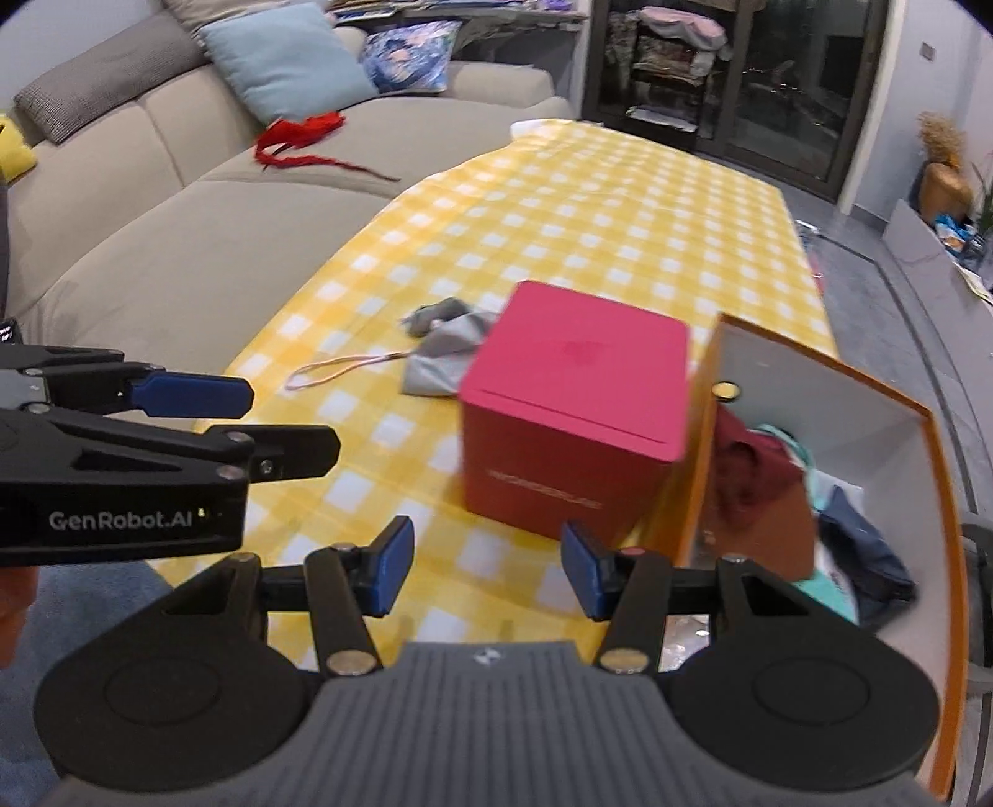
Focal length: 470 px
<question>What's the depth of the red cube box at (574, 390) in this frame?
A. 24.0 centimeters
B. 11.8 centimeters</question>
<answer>A</answer>
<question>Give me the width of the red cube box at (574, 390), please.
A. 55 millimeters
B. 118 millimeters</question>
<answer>B</answer>
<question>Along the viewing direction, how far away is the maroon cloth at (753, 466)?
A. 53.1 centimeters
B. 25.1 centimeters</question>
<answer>B</answer>
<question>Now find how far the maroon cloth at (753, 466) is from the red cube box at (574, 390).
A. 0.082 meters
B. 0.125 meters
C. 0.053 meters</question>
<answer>B</answer>
